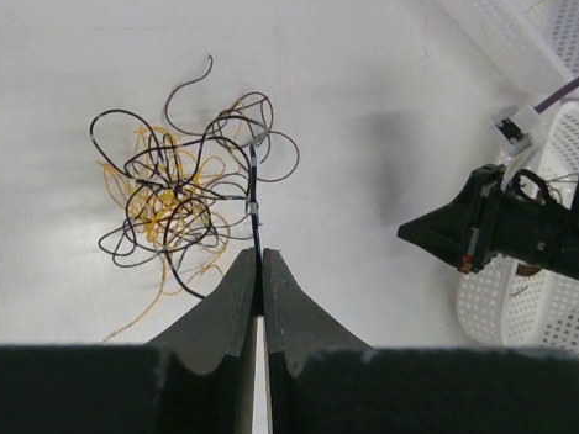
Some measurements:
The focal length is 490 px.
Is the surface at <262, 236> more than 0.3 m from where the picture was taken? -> Yep.
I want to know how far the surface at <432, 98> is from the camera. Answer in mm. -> Close to 619 mm.
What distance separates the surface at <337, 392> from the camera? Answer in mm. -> Roughly 32 mm.
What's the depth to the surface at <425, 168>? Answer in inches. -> Depth: 24 in.
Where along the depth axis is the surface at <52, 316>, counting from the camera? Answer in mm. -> Maybe 386 mm.
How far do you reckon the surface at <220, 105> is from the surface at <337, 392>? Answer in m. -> roughly 0.45 m
